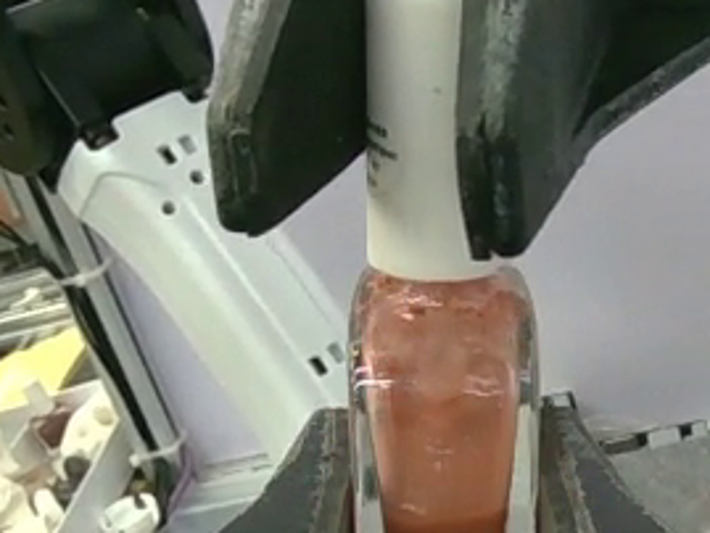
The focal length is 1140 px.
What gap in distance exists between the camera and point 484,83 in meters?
0.102

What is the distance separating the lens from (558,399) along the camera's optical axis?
797 mm

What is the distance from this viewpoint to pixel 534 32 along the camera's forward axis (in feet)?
0.335

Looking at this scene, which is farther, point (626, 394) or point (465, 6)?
point (626, 394)

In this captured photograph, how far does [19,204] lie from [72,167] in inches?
12.70

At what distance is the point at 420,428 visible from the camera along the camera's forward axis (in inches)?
4.65

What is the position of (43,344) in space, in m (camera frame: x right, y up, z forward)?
(-0.311, -0.080, 1.190)

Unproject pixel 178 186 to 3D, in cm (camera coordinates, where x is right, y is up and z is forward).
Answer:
(-6.8, 3.1, 46.0)

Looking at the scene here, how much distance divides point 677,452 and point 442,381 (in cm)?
61.8

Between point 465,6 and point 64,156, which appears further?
point 64,156

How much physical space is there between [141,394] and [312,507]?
735 mm

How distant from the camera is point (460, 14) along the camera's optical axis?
0.366 ft

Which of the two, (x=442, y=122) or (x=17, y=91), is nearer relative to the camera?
(x=442, y=122)

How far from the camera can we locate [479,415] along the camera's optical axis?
118 mm

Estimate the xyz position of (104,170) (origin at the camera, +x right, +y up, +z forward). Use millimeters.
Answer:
(-97, 37, 461)

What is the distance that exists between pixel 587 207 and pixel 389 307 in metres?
0.637

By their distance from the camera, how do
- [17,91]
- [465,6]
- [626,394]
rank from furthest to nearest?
[626,394]
[17,91]
[465,6]

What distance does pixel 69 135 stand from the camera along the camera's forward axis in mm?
463

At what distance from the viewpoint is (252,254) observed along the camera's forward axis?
0.466m

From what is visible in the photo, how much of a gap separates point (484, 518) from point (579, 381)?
0.692m

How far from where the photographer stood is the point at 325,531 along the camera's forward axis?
10.2 cm

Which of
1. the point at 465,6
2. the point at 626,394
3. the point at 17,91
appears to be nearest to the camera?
the point at 465,6

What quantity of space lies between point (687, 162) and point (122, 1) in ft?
1.330
